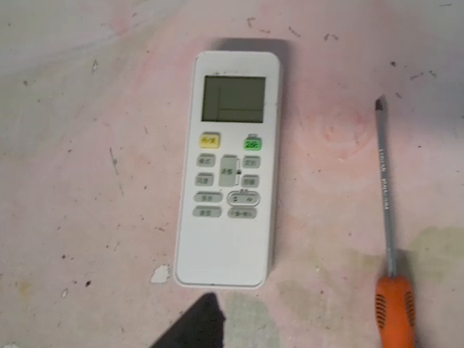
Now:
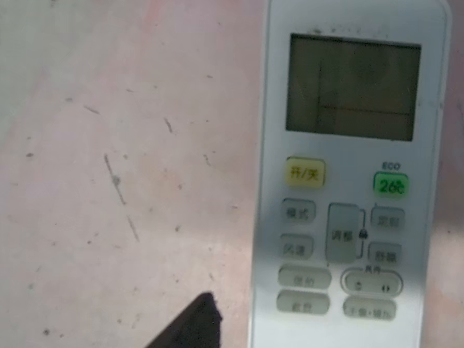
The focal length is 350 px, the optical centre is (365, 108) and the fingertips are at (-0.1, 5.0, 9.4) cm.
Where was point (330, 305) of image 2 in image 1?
[221, 212]
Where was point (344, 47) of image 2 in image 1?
[230, 80]
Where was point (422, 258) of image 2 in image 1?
[270, 184]
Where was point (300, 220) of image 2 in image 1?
[206, 165]
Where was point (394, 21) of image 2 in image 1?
[253, 66]
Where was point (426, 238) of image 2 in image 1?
[273, 172]
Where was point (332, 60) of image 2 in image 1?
[224, 87]
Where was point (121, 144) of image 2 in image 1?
[119, 141]
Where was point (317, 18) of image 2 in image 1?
[217, 67]
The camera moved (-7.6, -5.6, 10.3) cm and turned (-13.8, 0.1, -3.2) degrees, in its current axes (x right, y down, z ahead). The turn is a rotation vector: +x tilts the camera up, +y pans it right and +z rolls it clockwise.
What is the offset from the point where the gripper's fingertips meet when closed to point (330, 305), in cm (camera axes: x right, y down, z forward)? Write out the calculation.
Same point in image 1: (221, 212)
Lens distortion: small
Corrected for the turn = (221, 212) rotated by (13.8, -0.1, 3.2) degrees = (223, 117)
Parallax in y = 117 - 305 = -188 px
Pixels from centre = 117 - 108 = 9 px
Depth = (focal length * move down - pixels from centre * move ahead) / parallax = (350 * (-5.6) - 9 * 10.3) / (-188) = (-1960 - 92.7) / (-188) = -2052.7 / (-188) = 10.9 cm
Right of the camera: about -1.1 cm
Down from the camera: about 5.7 cm
From the fingertips = (right, down, depth) - fingertips = (-1.1, 5.7, 10.9) - (-0.1, 5.0, 9.4) = (-1.0, 0.7, 1.5) cm
Would the fingertips close on that exact spot? maybe
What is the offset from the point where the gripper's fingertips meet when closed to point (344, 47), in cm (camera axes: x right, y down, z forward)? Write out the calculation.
Same point in image 1: (230, 80)
Lens distortion: small
Corrected for the turn = (230, 80) rotated by (13.8, -0.1, 3.2) degrees = (226, -16)
Parallax in x = 226 - 344 = -118 px
Pixels from centre = 226 - 365 = -139 px
Depth = (focal length * move right - pixels from centre * move ahead) / parallax = (350 * (-7.6) - (-139) * 10.3) / (-118) = (-2660 - (-1431.7)) / (-118) = -1228.3 / (-118) = 10.4 cm
Right of the camera = (x - centre x) * depth / focal length = (344 - 365) * 10.4 / 350 = -0.6 cm
Down from the camera = (y - centre y) * depth / focal length = (47 - 108) * 10.4 / 350 = -1.8 cm
From the fingertips = (right, down, depth) - fingertips = (-0.6, -1.8, 10.4) - (-0.1, 5.0, 9.4) = (-0.5, -6.8, 1.0) cm
Would the fingertips close on that exact spot? no
